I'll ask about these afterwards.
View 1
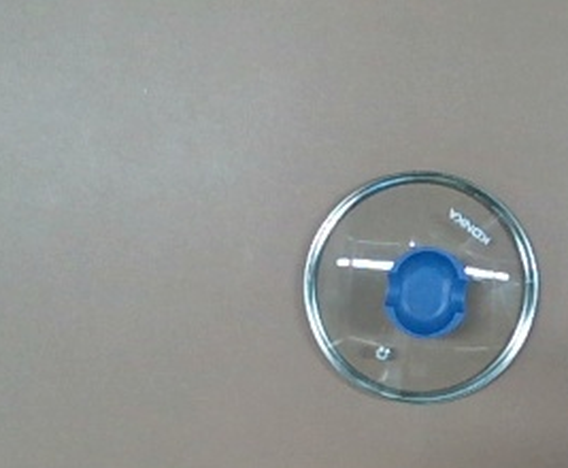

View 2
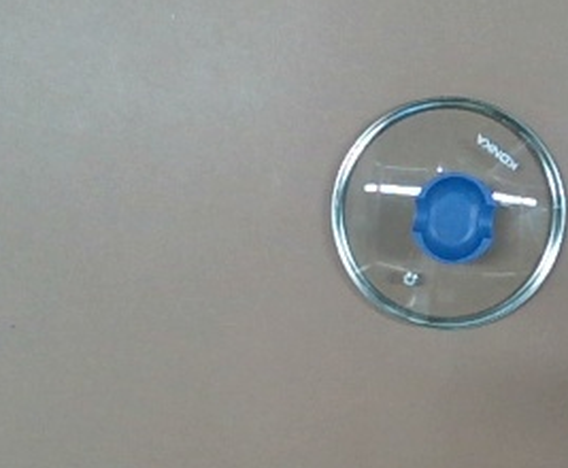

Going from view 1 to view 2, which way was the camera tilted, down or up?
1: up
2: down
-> 2
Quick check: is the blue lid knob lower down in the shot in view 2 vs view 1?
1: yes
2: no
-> 2
